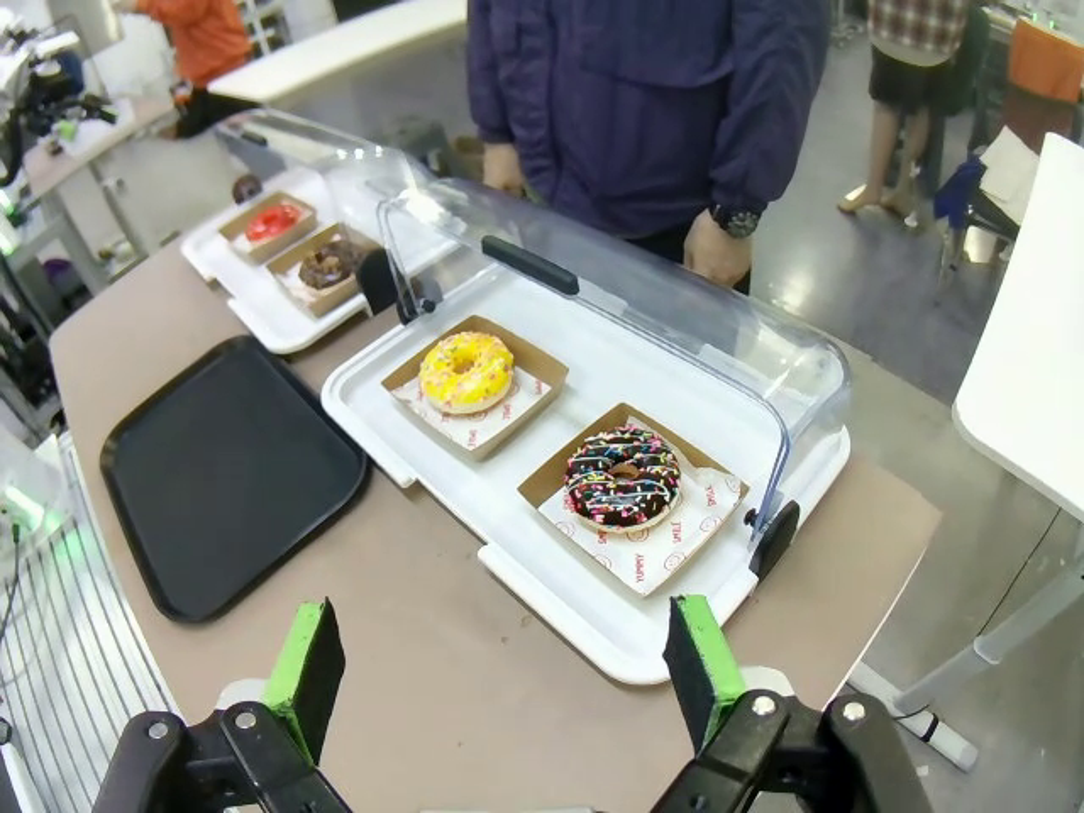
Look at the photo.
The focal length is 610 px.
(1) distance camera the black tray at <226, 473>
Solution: 23.1 inches
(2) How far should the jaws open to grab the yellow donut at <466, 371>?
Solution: 3.8 inches
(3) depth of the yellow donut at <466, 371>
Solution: 23.3 inches
